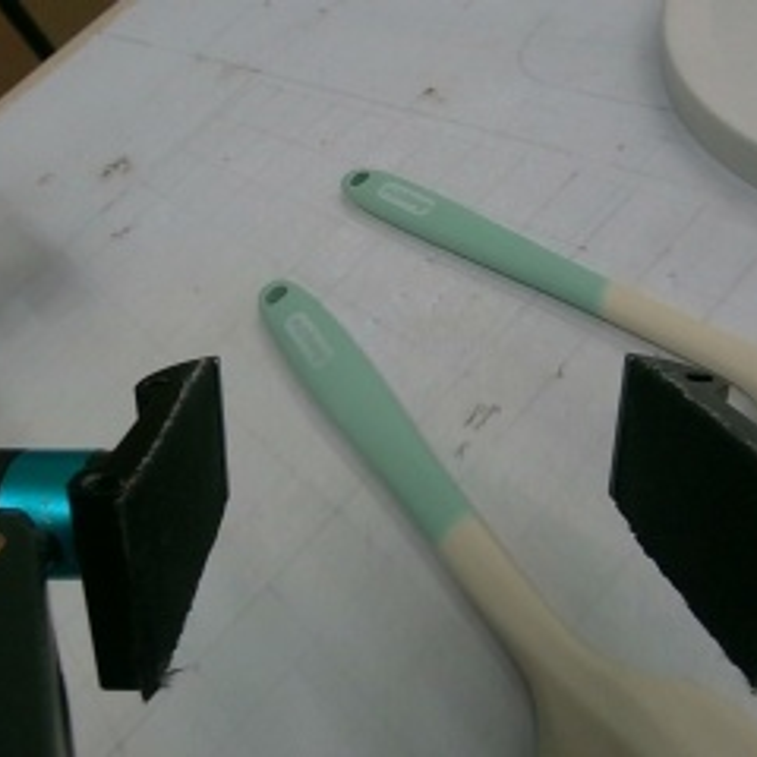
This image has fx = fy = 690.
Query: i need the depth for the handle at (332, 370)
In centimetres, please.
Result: 19
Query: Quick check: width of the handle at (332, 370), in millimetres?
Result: 17
